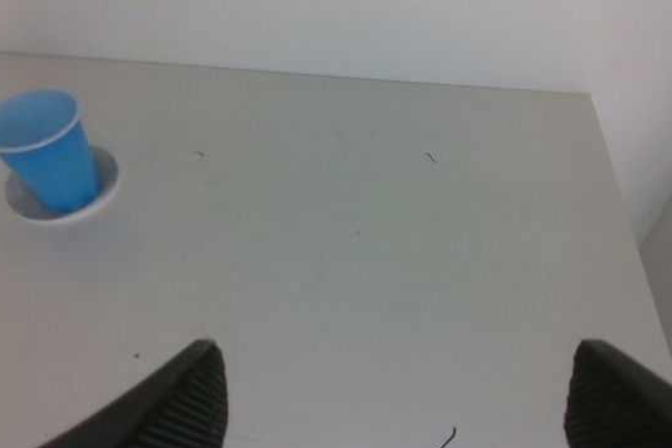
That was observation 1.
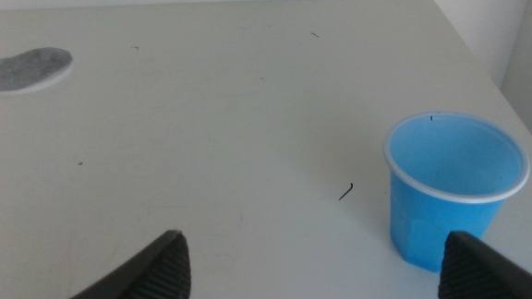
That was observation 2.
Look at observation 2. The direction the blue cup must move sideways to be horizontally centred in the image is left.
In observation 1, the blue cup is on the left.
